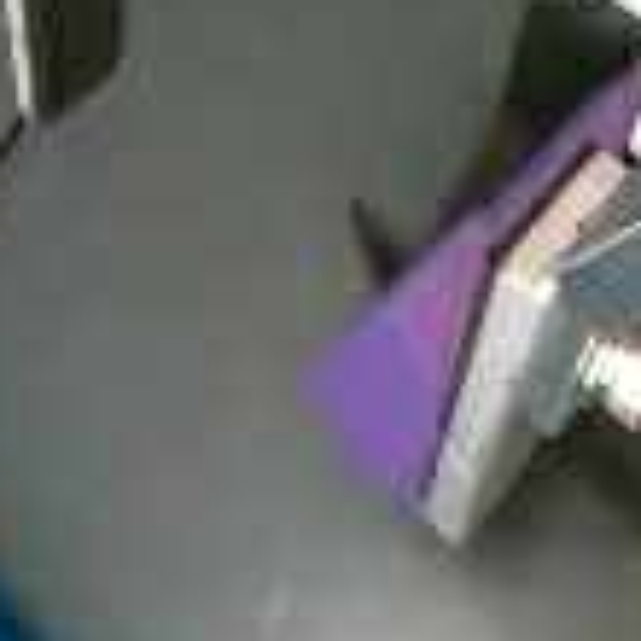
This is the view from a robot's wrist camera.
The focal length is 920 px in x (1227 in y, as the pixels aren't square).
Camera-to-point at <410, 171> range, in cm? Roughly is fine. Reply in plain English. Answer: The camera is separated from the point at <410, 171> by 41 cm.
What depth would a depth sensor at the camera report for the point at <370, 148>, in cm? Roughly is fine. Reply in plain English. Answer: The point at <370, 148> is at a depth of 41 cm.
Need depth of the point at <230, 608> from the camera. Use cm. Roughly is fine. Reply in plain English. Answer: The point at <230, 608> is at a depth of 37 cm.
Find which of the point at <463, 597> and the point at <195, 311> lies farther from the camera. Reply in plain English. Answer: Depth comparison of the point at <463, 597> and the point at <195, 311>: the farther is the point at <195, 311>.
How far is the point at <335, 638> away from the point at <410, 171>, in cm? Roughly is fine. Reply in plain English. Answer: The 3D distance between the point at <335, 638> and the point at <410, 171> comes to 15 cm.
What distance separates the point at <96, 556> from the camera, in cm? Roughly is fine. Reply in plain English. Answer: The photo places the point at <96, 556> at a depth of 39 cm.
Tell me how far it is between the point at <370, 148> and the point at <96, 556>. Use cm. Roughly is fine. Reply in plain English. Answer: Measured in 3D, the distance from the point at <370, 148> to the point at <96, 556> is 18 cm.
